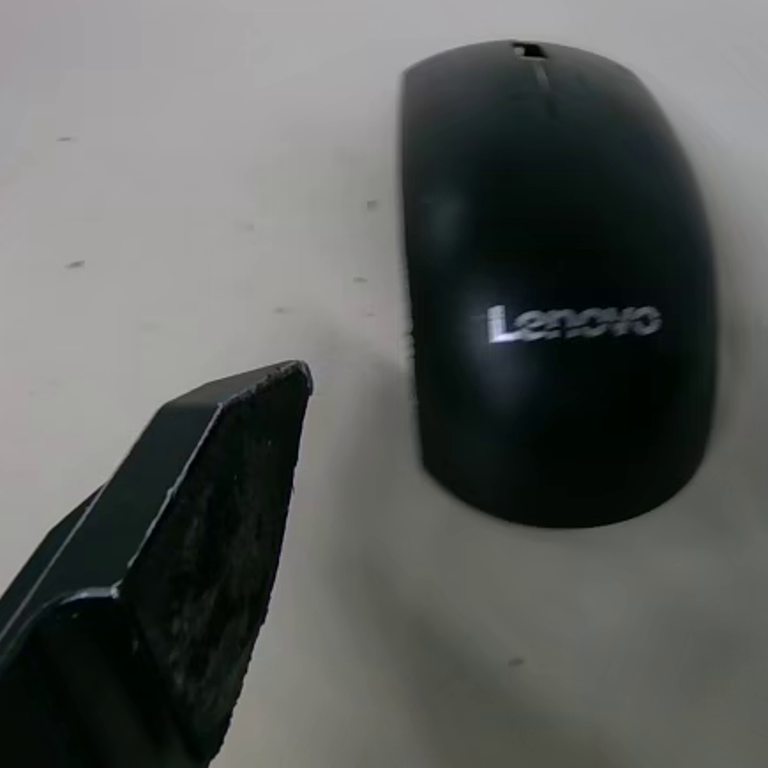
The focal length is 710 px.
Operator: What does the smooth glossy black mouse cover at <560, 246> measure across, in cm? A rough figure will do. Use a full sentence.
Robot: For the smooth glossy black mouse cover at <560, 246>, the width is 5 centimeters.
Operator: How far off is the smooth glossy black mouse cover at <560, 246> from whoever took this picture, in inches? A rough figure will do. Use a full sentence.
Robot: From the viewpoint of this photo, the smooth glossy black mouse cover at <560, 246> is 5 inches away.
